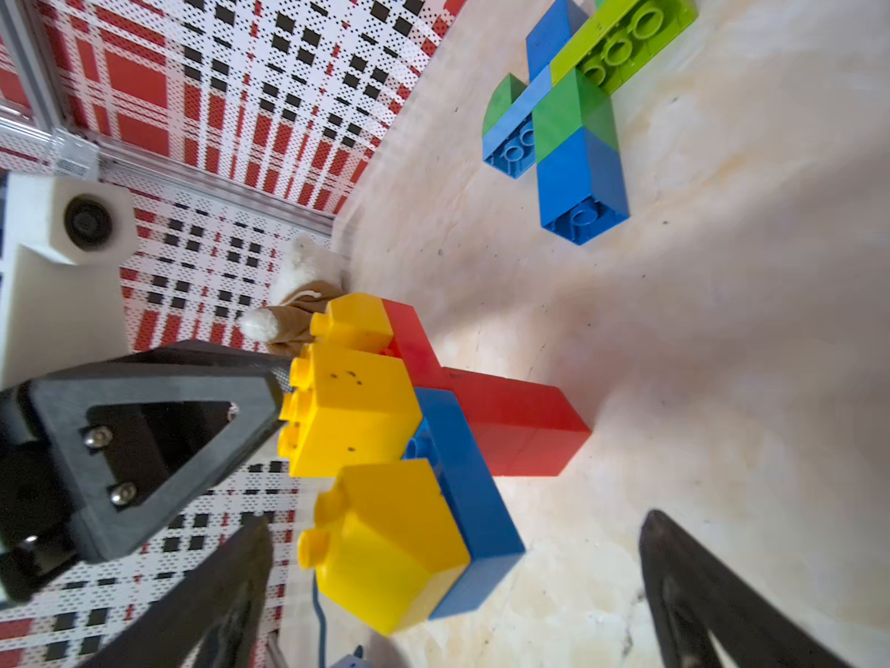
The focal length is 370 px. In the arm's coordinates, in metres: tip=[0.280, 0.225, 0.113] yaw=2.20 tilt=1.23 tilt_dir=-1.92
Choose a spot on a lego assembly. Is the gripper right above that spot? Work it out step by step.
Lego assembly: pixel (447, 457)
Spot straight below the gripper: (450, 541)
Error right in the image ~ -0.017 m
Error up in the image ~ 0.022 m
Image right, in the arm's axes = (cos(yaw), sin(yaw)) = (cos(2.20), sin(2.20)) = (-0.589, 0.808)
Image up, in the arm's axes = (-sin(yaw), cos(yaw)) = (-0.808, -0.589)
Move = error right * image right + error up * image up = -0.017 * (-0.589, 0.808) + 0.022 * (-0.808, -0.589) = (-0.008, -0.027) m
Goal = tip + move = (0.280, 0.225) + (-0.008, -0.027) = (0.272, 0.198) m
Distance to move = sqrt((-0.008)**2 + (-0.027)**2) = 0.028 m
Lined up (within 0.02 m)? 0.028 >= 0.02, so no
